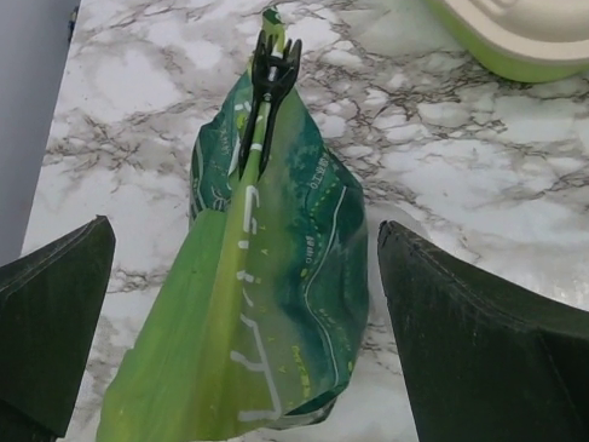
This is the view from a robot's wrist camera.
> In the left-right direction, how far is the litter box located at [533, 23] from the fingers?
176 millimetres to the right
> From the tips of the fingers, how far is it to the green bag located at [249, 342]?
68 millimetres
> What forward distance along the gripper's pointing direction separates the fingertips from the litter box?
179 millimetres
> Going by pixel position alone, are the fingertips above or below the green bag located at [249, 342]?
above
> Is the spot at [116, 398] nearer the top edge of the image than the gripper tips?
no
